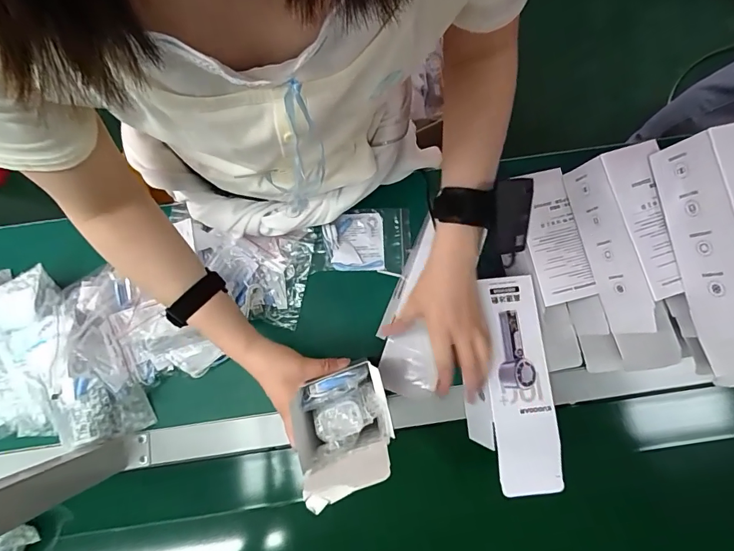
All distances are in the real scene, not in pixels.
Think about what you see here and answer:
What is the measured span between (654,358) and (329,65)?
489 millimetres

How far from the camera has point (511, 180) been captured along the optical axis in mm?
385

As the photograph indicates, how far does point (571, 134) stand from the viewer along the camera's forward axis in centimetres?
177.2

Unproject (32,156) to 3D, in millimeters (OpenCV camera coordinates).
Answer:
(-222, -79, 281)

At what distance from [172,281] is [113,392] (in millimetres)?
203

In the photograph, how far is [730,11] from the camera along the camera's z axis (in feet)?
4.61

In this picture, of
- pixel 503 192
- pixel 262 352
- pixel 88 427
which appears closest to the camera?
pixel 503 192

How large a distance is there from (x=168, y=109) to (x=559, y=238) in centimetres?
44.1

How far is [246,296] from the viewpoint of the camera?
555 millimetres

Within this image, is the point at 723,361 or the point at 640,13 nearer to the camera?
the point at 723,361

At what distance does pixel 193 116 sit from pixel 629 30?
1860mm

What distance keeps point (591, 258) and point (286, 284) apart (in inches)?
14.93

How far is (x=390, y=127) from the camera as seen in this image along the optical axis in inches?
18.33

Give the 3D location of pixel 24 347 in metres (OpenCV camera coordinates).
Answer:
(-0.401, 0.084, 0.502)

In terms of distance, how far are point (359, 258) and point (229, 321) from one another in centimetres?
20.1

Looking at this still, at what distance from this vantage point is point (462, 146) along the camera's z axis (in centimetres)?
42.5

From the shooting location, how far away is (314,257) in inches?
22.58

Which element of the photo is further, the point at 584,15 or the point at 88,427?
the point at 584,15

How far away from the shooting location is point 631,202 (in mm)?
439

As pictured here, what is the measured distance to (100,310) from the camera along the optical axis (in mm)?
519

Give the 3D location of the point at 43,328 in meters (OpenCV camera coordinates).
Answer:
(-0.379, 0.062, 0.501)

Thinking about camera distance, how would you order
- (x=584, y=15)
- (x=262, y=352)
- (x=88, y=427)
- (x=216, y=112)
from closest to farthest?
(x=216, y=112)
(x=262, y=352)
(x=88, y=427)
(x=584, y=15)
